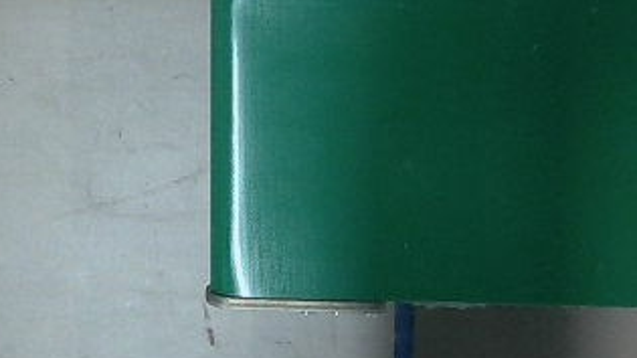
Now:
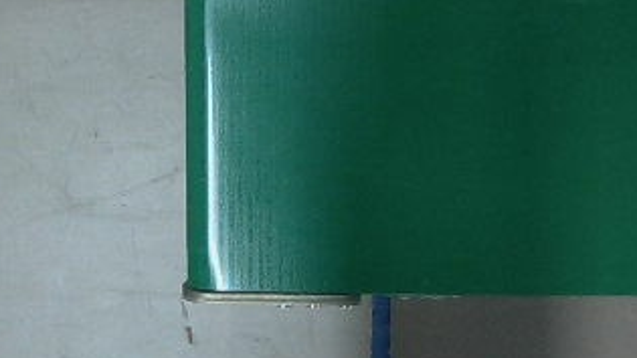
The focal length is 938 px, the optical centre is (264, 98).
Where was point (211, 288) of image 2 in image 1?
[233, 291]
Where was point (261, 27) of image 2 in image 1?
[289, 29]
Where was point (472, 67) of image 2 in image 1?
[502, 73]
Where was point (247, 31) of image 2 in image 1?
[274, 33]
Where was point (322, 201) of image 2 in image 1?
[347, 206]
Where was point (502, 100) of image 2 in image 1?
[532, 107]
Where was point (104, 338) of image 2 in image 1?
[124, 338]
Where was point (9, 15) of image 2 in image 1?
[33, 12]
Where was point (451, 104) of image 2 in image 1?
[481, 110]
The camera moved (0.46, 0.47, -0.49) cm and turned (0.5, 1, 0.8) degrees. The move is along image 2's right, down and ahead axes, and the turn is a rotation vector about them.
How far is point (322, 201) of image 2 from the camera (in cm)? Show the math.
Same point in image 1: (347, 206)
Lens distortion: small
With the camera's turn undone = (347, 206) rotated by (-0.5, -1, -0.8) degrees = (332, 213)
Shift in y = 213 − 201 = 12 px
Pixels from centre = 213 − 98 = 115 px
Depth = (focal length × move down − pixels from centre × move ahead) / shift = (938 × 0.47 − 115 × (-0.49)) / 12 = (440.86 − (-56.35)) / 12 = 497.21 / 12 = 41.4 cm
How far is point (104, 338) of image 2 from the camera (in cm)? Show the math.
Same point in image 1: (124, 338)
Lens distortion: small
With the camera's turn undone = (124, 338) rotated by (-0.5, -1, -0.8) degrees = (110, 349)
Shift in y = 349 − 338 = 11 px
Pixels from centre = 349 − 98 = 251 px
Depth = (focal length × move down − pixels from centre × move ahead) / shift = (938 × 0.47 − 251 × (-0.49)) / 11 = (440.86 − (-122.99)) / 11 = 563.85 / 11 = 51.3 cm
